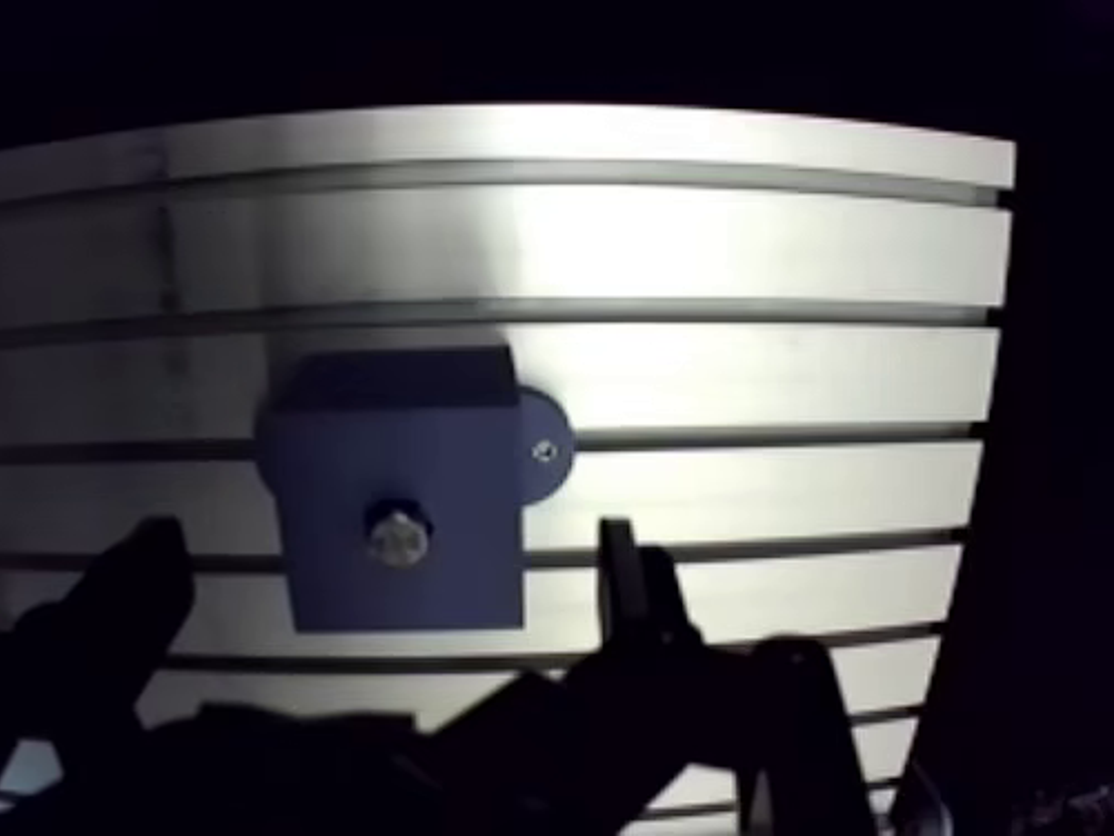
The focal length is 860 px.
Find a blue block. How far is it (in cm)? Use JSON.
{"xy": [448, 479], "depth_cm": 24.7}
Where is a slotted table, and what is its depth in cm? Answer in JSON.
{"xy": [759, 247], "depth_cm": 30.0}
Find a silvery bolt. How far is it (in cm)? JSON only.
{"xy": [396, 530], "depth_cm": 24.2}
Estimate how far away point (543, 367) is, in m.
0.310
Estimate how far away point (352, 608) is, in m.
0.260
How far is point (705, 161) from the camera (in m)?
0.288
